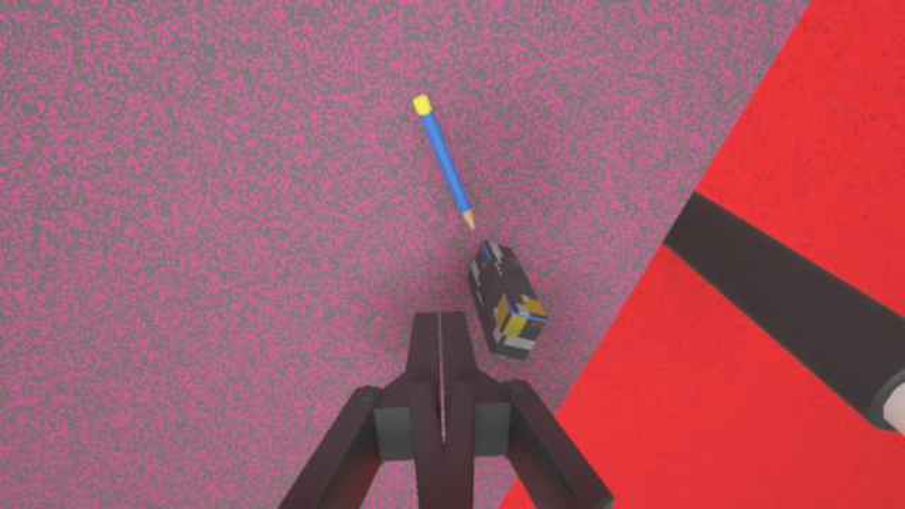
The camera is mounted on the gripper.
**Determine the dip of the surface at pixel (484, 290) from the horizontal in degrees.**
90

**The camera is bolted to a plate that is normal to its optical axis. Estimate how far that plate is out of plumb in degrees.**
60

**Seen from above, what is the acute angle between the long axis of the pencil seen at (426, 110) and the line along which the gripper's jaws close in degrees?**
69

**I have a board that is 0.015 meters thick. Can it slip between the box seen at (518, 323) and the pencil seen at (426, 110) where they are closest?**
no

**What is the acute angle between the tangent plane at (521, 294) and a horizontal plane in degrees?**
90

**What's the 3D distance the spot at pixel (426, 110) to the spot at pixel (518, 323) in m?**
0.117

